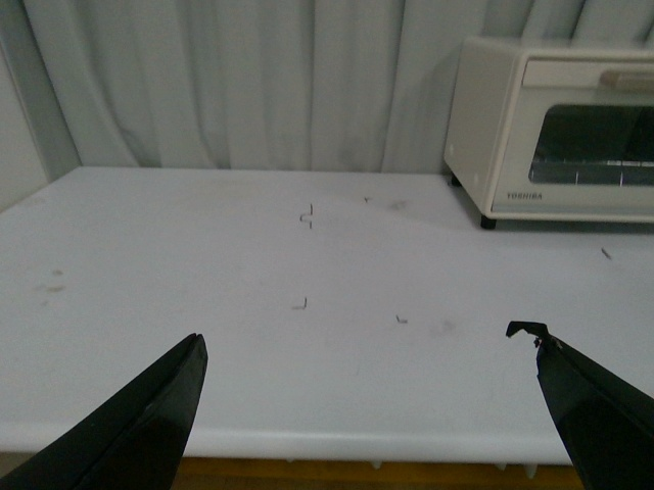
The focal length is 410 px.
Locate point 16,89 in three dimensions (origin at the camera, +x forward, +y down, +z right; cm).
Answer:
(57.9, -23.2, -44.4)

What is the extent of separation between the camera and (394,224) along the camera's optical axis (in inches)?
23.42

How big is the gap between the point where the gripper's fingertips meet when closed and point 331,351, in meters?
0.279

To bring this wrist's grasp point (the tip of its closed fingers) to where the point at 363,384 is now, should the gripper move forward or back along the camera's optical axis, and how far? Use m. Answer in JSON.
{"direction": "forward", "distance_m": 0.239}

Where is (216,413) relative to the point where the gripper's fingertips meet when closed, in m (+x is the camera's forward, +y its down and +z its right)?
(0.215, 0.106, -0.095)

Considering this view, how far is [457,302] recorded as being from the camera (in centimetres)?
43.4

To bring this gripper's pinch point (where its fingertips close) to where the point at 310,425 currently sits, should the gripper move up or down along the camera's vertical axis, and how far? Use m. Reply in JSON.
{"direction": "down", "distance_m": 0.112}

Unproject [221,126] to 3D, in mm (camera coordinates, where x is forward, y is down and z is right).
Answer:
(667, -205, -173)

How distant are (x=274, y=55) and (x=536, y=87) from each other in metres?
0.365

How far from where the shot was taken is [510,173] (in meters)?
0.481

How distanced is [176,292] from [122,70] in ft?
1.296

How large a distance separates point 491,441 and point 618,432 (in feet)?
0.841

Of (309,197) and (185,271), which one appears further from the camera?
(309,197)

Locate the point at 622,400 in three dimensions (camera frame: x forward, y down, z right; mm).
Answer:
(75, 28, 55)

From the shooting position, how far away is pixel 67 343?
37.3 centimetres

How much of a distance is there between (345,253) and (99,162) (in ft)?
1.595

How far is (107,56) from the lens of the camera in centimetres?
60.6

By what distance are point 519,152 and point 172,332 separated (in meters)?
0.426

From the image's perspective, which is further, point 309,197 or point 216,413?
point 309,197

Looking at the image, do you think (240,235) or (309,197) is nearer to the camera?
(240,235)

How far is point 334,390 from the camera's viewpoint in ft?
1.103

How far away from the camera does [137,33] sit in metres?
0.586

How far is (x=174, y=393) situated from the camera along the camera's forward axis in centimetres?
8.3

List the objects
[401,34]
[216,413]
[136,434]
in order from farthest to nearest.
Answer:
[401,34] > [216,413] > [136,434]

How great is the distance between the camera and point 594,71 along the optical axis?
42.5 centimetres

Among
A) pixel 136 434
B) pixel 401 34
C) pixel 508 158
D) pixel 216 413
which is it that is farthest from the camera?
pixel 401 34

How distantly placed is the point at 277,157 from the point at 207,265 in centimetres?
27.9
